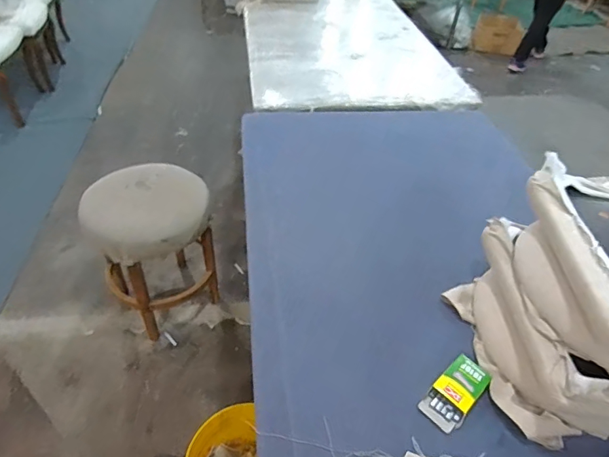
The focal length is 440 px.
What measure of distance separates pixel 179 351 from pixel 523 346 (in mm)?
1330

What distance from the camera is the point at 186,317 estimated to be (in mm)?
1909

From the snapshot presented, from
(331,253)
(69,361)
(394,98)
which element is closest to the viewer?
(331,253)

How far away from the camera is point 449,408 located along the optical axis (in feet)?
2.83

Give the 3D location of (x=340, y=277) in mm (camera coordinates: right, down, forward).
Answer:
(94, 126, 1125)

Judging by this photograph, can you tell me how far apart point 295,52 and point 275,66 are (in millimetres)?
240

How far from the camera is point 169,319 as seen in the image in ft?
6.32

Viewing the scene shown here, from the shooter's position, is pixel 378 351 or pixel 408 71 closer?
pixel 378 351

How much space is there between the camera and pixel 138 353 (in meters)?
1.75

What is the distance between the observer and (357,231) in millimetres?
1260

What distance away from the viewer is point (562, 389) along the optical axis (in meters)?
0.75

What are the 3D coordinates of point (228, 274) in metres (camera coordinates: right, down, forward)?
(-0.369, 0.225, 2.126)

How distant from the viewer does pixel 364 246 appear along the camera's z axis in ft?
3.97

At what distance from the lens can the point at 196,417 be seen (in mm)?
1523

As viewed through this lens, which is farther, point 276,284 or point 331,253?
point 331,253

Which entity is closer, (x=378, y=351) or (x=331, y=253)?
(x=378, y=351)

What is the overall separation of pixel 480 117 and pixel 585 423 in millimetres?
1360

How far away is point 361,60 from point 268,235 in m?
1.36

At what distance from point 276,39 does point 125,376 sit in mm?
1818

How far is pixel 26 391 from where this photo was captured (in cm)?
159.9

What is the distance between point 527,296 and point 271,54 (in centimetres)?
174.2

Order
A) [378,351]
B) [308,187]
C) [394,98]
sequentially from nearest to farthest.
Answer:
[378,351]
[308,187]
[394,98]

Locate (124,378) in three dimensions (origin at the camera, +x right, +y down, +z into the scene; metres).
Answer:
(-0.678, 0.563, 1.637)
